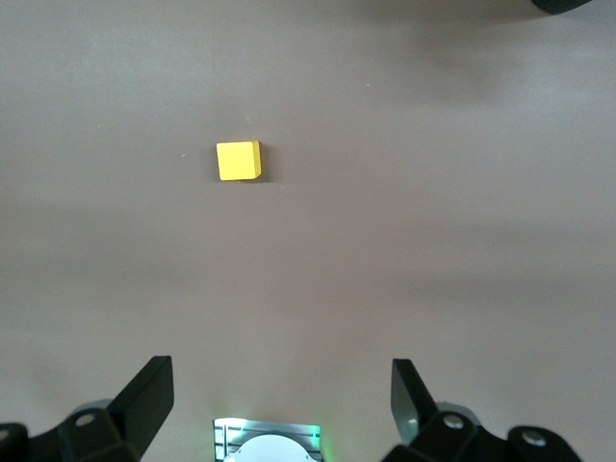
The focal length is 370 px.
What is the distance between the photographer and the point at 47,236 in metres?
0.601

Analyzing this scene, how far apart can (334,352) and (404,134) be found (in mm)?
372

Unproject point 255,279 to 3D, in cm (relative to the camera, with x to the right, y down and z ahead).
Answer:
(-8.9, 7.6, 60.3)

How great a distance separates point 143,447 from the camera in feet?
0.401

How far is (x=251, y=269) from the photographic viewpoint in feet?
1.962

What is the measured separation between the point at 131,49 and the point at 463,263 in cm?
57.7

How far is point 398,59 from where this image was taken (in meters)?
0.500

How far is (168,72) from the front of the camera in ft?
1.708

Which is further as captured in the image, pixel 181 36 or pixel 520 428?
pixel 181 36

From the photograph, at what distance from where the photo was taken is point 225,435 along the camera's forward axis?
69.7 centimetres

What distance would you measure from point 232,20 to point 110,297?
0.478 metres

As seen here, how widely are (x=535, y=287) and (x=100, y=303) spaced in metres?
0.715

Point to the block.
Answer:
(238, 160)

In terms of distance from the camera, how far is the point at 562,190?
0.537m

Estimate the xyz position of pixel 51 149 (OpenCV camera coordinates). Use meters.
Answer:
(-0.394, -0.126, 0.561)

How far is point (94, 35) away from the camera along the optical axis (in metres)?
0.512

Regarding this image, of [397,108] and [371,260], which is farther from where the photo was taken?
[371,260]

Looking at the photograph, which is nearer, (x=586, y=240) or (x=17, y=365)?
(x=586, y=240)
